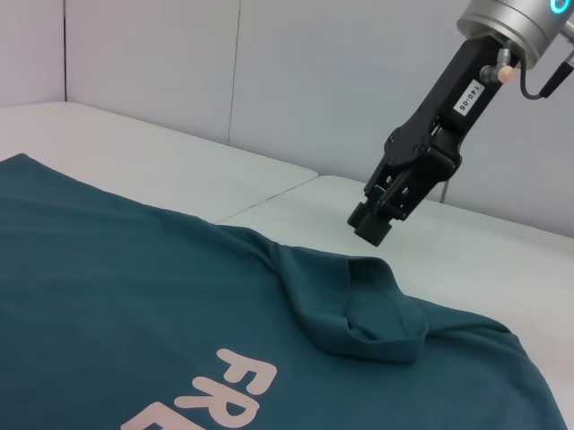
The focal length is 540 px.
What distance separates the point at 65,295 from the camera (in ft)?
1.466

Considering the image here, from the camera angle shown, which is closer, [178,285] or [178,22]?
[178,285]

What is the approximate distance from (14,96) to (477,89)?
0.872m

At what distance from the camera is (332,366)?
1.318ft

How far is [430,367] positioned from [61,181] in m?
0.490

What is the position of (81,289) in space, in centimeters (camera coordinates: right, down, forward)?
(-16.6, 5.9, 45.7)

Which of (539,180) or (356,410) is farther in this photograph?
(539,180)

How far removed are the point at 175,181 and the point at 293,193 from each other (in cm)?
16.6

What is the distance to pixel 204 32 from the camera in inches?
36.84

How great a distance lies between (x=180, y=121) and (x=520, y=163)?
58.5 centimetres

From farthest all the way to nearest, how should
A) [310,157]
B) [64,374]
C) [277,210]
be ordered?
[310,157] → [277,210] → [64,374]

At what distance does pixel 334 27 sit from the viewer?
828 millimetres

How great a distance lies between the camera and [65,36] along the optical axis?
1.078m

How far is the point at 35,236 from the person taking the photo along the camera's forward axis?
537 mm

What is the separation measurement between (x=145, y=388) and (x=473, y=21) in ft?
1.238

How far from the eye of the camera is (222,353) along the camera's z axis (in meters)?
0.401

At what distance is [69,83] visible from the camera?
3.658ft

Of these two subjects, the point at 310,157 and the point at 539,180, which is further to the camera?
the point at 310,157

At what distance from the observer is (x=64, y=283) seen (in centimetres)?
46.3

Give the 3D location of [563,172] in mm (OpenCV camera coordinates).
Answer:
(379, -62, 740)

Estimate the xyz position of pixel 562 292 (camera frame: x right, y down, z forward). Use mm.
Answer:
(298, 78, 583)

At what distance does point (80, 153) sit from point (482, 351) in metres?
0.627

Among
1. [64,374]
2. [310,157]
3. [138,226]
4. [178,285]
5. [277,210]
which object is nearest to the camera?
[64,374]
